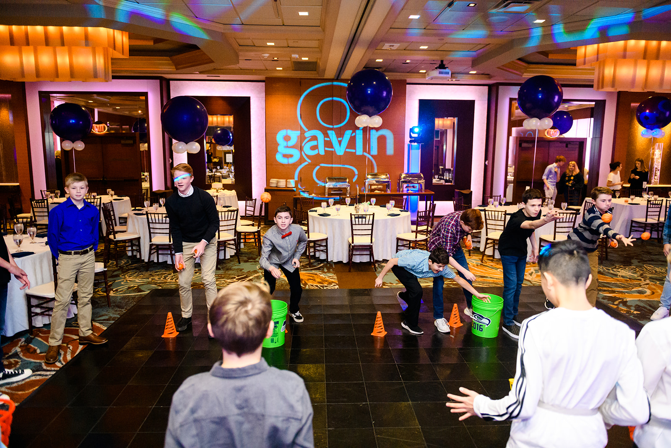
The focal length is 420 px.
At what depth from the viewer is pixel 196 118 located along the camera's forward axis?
23.1ft

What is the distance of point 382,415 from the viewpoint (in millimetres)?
2977

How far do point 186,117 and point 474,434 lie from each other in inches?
243

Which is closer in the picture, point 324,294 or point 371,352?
point 371,352

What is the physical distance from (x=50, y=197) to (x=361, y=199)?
7.07 m

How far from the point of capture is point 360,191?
38.7 feet

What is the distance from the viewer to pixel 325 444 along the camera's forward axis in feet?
8.71

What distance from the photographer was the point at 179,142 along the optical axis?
7.50 meters

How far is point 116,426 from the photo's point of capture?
2836mm

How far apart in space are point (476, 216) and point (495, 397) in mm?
1612

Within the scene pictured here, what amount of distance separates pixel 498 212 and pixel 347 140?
529 cm

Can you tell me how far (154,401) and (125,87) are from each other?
10867 mm

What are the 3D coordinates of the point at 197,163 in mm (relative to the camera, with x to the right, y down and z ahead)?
(-4181, -1827, 12836)

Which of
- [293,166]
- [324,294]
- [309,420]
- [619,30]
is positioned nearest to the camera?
[309,420]

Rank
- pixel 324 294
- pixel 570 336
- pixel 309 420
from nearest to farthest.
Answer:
pixel 309 420
pixel 570 336
pixel 324 294

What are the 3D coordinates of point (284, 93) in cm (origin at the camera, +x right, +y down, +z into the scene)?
(-138, -357, 1161)

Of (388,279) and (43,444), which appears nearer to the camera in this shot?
(43,444)

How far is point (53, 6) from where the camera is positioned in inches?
241

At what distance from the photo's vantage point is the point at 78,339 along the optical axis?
4.16 m

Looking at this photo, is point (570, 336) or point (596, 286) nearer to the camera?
point (570, 336)

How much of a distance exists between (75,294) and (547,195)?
31.9ft

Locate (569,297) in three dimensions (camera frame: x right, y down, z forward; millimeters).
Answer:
(844, 266, 1528)

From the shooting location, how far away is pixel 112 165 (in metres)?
13.3
